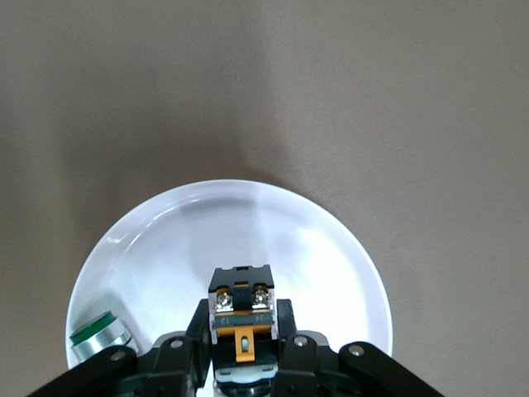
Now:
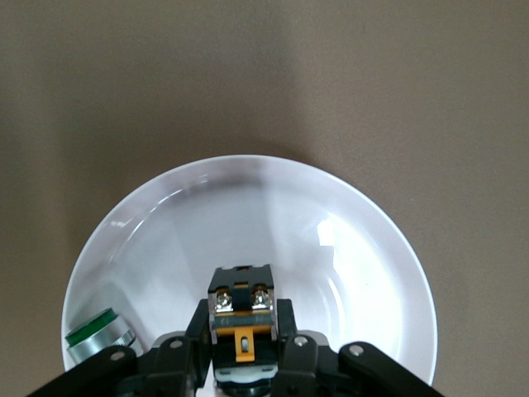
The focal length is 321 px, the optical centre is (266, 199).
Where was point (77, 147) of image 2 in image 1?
[81, 168]
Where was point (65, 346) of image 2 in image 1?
[69, 344]
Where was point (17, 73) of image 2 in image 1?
[28, 101]
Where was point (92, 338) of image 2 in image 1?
[94, 338]
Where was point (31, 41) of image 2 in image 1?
[42, 74]
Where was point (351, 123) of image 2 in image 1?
[322, 151]
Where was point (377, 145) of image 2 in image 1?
[344, 170]
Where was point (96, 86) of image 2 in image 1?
[99, 114]
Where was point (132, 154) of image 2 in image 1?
[131, 174]
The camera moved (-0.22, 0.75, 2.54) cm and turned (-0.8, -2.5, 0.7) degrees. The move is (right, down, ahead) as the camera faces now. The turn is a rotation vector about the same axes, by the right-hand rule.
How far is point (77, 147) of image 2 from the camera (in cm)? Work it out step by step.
Same point in image 1: (81, 168)
Lens distortion: small
Without the rotation = (81, 168) rotated by (0.8, 2.5, -0.7) degrees = (99, 166)
Shift in x = 99 - 77 = 22 px
Pixels from centre = 99 - 266 = -167 px
Depth = (focal length * move right - pixels from centre * move ahead) / shift = (321 * (-0.22) - (-167) * 2.54) / 22 = (-70.62 - (-424.18)) / 22 = 353.56 / 22 = 16.1 cm
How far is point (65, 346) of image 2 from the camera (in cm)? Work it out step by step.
Same point in image 1: (69, 344)
Lens distortion: small
Without the rotation = (69, 344) rotated by (0.8, 2.5, -0.7) degrees = (91, 337)
Shift in x = 91 - 65 = 26 px
Pixels from centre = 91 - 266 = -175 px
Depth = (focal length * move right - pixels from centre * move ahead) / shift = (321 * (-0.22) - (-175) * 2.54) / 26 = (-70.62 - (-444.5)) / 26 = 373.88 / 26 = 14.4 cm
